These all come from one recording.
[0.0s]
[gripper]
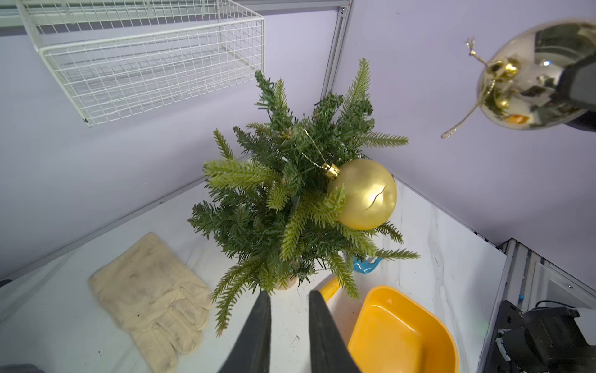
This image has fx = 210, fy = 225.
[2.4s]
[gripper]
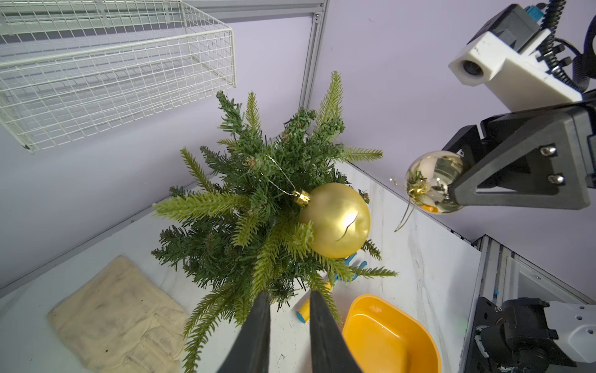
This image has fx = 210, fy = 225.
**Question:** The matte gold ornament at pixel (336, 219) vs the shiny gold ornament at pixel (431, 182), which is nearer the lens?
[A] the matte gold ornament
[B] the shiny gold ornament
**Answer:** [A]

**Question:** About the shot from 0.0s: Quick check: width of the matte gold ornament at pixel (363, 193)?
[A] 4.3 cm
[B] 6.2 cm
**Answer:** [A]

